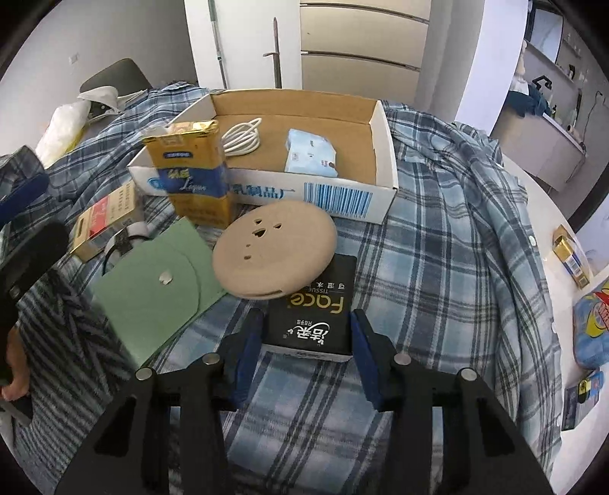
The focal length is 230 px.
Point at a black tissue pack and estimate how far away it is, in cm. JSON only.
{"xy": [312, 316], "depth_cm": 11.4}
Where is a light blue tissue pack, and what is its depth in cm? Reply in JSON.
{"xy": [310, 152], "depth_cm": 18.1}
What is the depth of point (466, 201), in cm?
19.1
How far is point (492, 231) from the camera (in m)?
0.160
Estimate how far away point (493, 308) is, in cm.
13.4
